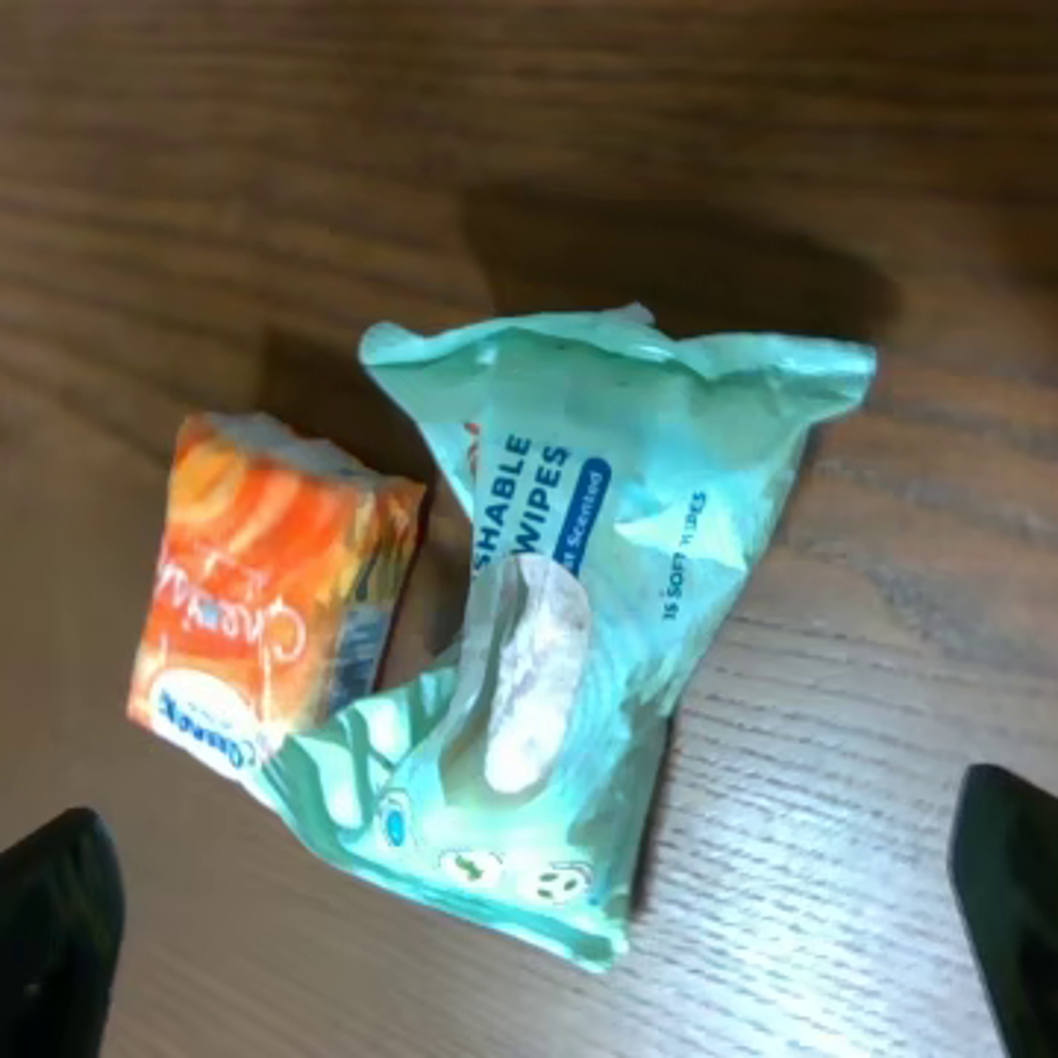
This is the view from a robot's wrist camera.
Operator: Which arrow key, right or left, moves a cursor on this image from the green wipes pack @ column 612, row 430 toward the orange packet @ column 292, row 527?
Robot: left
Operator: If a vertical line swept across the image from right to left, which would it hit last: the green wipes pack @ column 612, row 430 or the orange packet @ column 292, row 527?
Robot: the orange packet
